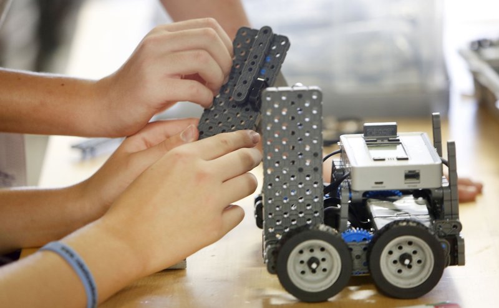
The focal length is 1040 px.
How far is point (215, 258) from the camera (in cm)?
97.2
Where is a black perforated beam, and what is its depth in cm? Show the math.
Location: (245, 81)
Opposite edges: (205, 137), (271, 30)
Span in pixels = √((271 − 205)² + (137 − 30)²) = 126 px
Actual span ≈ 11.6 cm
Depth = focal length × actual span / span in pixels = 1040 × 11.6 / 126 = 95.7 cm
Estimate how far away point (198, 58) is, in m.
0.951
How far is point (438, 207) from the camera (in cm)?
88.1
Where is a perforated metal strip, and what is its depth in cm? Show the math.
Location: (291, 160)
Opposite edges: (267, 253), (295, 86)
Span in pixels = √((295 − 267)² + (253 − 86)²) = 169 px
Actual span ≈ 13.8 cm
Depth = focal length × actual span / span in pixels = 1040 × 13.8 / 169 = 84.9 cm
